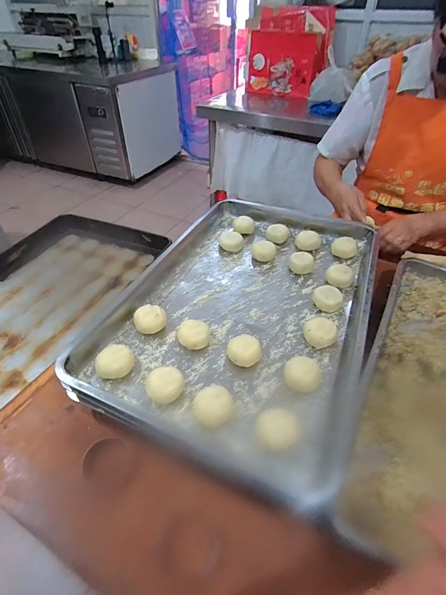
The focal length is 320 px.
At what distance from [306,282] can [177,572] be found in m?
0.499

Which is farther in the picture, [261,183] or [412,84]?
[261,183]

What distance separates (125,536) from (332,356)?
37.6cm

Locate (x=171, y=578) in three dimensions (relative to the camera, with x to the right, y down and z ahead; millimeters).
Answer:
(-60, 328, 374)

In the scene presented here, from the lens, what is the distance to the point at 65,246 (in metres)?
0.978

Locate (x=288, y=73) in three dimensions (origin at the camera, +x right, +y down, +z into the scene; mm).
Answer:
(427, -1453, 2083)

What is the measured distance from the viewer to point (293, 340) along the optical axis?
0.541 metres

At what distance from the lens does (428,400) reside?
19.04 inches

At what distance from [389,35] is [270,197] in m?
1.262

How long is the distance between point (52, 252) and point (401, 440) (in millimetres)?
977

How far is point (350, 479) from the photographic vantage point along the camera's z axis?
420 millimetres

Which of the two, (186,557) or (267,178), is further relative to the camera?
(267,178)

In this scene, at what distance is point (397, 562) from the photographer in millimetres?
342

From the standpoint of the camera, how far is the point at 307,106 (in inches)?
85.52

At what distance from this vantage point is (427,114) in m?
0.734

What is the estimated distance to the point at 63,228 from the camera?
38.45 inches

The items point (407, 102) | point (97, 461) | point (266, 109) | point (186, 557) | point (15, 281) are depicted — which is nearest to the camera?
point (186, 557)

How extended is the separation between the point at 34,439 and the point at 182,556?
0.261m

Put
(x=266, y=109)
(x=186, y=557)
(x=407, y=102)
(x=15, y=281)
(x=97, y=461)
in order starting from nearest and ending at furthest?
(x=186, y=557), (x=97, y=461), (x=407, y=102), (x=15, y=281), (x=266, y=109)

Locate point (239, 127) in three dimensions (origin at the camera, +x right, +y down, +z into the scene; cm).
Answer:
(10.2, -107.2, 202.1)

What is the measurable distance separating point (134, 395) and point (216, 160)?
210.2cm

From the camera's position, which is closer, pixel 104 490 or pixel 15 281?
pixel 104 490

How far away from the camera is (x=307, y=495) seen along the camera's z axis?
0.392 meters
